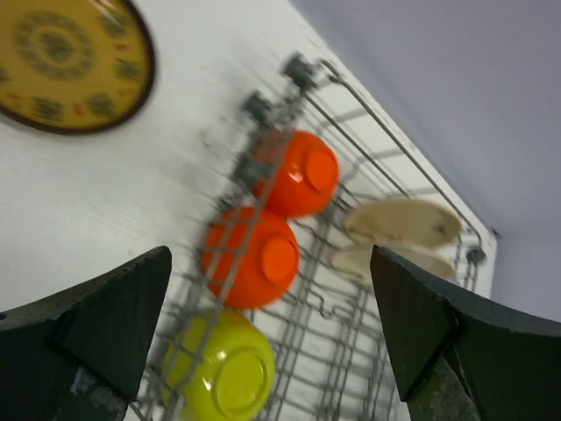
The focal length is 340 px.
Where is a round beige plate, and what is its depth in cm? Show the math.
Position in the image: (414, 221)
Edges: (345, 218), (460, 225)
Span in pixels = √((460 - 345)² + (225 - 218)²) = 115 px
True span ≈ 14.6 cm
Distance from the camera = focal length · true span / span in pixels = 340 · 14.6 / 115 = 43.2 cm
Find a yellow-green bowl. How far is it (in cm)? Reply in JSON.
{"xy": [230, 385], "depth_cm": 30.1}
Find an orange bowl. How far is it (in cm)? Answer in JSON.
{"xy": [267, 271], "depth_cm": 32.6}
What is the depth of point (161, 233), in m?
0.329
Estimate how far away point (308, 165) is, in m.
0.366
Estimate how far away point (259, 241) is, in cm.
33.1
